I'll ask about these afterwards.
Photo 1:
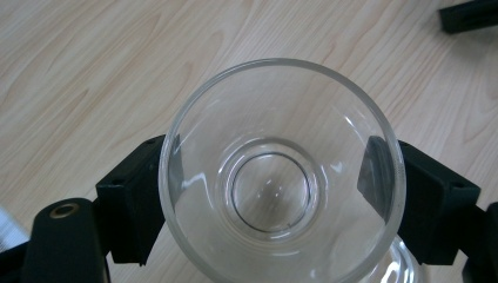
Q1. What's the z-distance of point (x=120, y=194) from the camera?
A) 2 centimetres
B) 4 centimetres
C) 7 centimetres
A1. C

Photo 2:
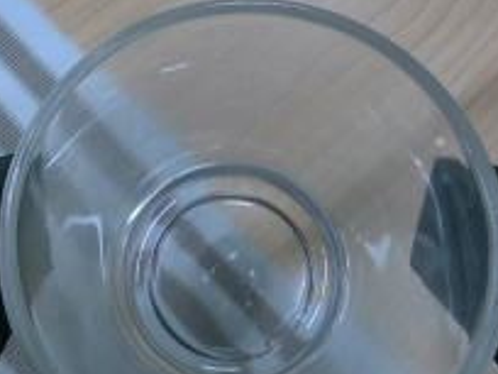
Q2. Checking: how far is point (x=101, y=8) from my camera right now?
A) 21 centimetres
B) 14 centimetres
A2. A

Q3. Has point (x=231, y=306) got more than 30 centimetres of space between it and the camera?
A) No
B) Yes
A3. A

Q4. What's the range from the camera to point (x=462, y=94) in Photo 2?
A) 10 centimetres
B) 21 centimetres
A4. B

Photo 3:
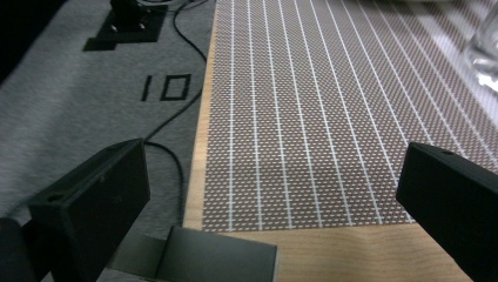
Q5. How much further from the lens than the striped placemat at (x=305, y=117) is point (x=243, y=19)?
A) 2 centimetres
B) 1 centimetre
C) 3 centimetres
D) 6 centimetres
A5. D

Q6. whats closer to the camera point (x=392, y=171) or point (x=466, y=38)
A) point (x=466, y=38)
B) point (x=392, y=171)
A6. B

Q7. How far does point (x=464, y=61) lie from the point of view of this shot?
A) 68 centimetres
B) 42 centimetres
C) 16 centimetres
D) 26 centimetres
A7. C

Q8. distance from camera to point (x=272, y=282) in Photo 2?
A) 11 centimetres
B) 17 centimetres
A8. B

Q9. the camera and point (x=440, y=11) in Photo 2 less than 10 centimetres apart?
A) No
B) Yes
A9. A

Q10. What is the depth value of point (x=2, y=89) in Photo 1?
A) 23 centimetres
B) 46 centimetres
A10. A

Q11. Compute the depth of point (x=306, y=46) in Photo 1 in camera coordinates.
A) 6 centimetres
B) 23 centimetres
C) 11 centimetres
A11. B

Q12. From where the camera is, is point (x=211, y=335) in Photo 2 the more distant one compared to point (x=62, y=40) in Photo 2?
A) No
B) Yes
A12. A

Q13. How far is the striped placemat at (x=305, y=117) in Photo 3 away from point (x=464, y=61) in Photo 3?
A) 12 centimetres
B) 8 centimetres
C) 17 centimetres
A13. A

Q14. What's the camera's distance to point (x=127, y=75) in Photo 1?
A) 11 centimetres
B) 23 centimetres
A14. B

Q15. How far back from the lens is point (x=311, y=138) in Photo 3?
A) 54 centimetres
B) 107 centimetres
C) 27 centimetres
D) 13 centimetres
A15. D

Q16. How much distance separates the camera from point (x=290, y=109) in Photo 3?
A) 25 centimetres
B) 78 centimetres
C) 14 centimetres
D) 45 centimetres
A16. C

